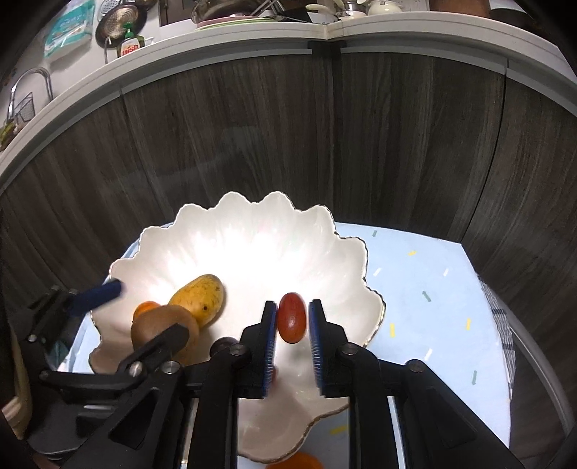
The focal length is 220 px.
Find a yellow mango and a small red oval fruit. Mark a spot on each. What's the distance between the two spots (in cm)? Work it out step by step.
Yellow mango: at (201, 295), depth ≈ 20.3 cm
Small red oval fruit: at (291, 316), depth ≈ 10.7 cm
Gap in the image plane ≈ 8.9 cm
Depth gap = 20.3 − 10.7 = 9.6 cm
Distance = √(gap in the image plane² + depth gap²) = √(8.9² + 9.6²) = 13.1 cm
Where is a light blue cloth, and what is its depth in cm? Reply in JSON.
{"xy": [439, 321], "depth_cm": 19.2}
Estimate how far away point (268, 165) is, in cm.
47.9
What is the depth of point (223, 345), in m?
0.17
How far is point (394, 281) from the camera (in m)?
0.24
